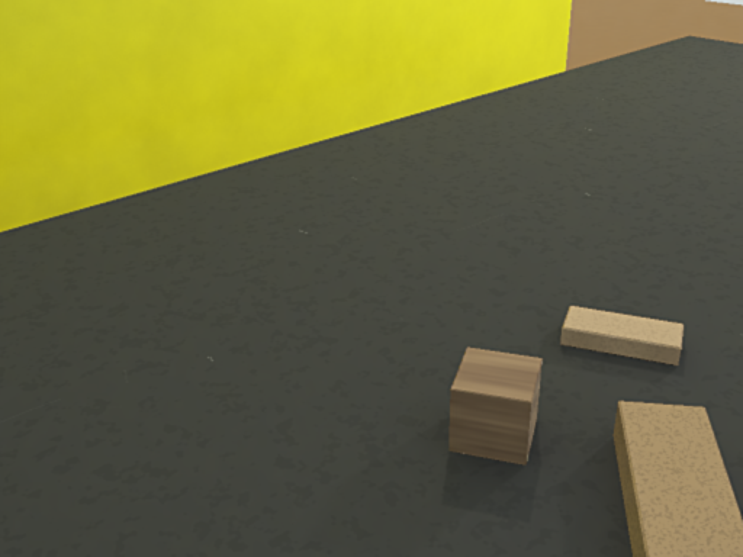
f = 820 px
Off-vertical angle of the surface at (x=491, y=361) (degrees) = 90°
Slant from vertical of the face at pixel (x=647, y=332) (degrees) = 90°
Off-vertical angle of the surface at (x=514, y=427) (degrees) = 0°
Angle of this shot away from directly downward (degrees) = 62°
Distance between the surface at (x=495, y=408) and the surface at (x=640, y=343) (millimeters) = 99 millimeters
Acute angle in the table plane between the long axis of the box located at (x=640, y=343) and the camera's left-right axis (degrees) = 22°
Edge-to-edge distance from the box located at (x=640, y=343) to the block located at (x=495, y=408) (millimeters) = 58 millimeters
